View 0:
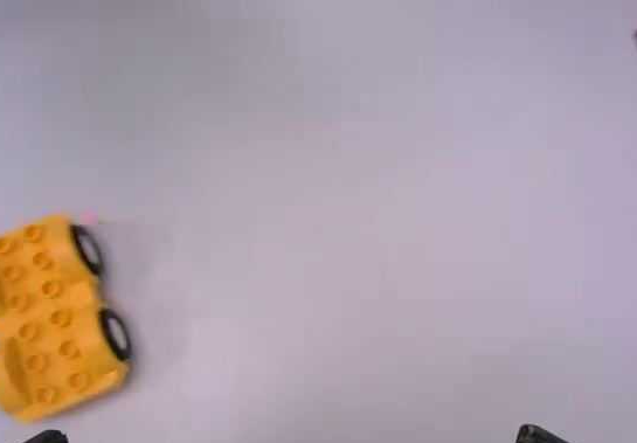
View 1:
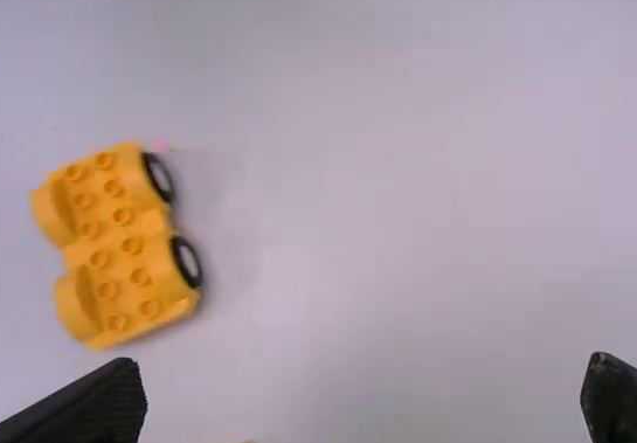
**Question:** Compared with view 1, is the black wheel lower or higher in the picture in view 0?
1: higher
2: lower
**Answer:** 2

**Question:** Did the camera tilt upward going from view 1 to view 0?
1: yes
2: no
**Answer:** 1

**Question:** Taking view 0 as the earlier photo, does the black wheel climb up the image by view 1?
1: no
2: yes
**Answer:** 2

